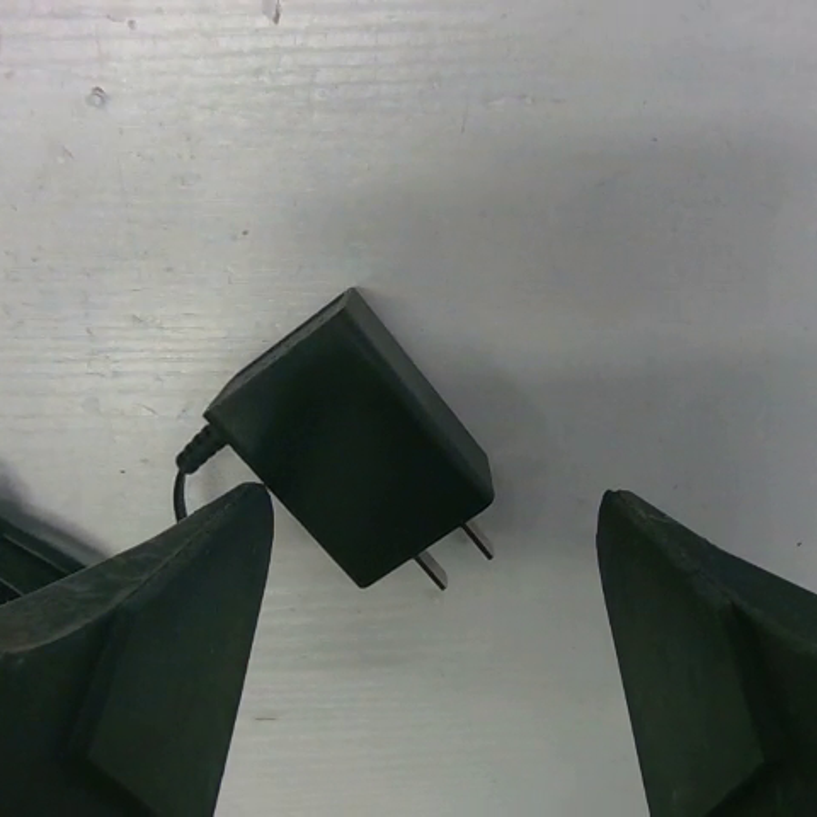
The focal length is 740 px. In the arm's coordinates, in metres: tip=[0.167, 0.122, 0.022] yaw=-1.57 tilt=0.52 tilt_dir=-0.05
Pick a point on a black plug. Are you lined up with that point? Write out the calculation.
Black plug: at (329, 416)
Spot straight below the gripper: (432, 497)
Offset right in the image ≈ -0.019 m
Offset up in the image ≈ 0.020 m
Image right, in the arm's axes = (cos(yaw), sin(yaw)) = (cos(-1.57), sin(-1.57)) = (0.001, -1.000)
Image up, in the arm's axes = (-sin(yaw), cos(yaw)) = (1.000, 0.001)
Move = offset right · image right + offset up · image up = -0.019 · (0.001, -1.000) + 0.020 · (1.000, 0.001) = (0.020, 0.019) m
Target = tip + move = (0.167, 0.122) + (0.020, 0.019) = (0.187, 0.141) m
Distance to move = √(0.020² + 0.019²) = 0.028 m
Lined up (within 0.02 m)? 0.028 ≥ 0.02, so no
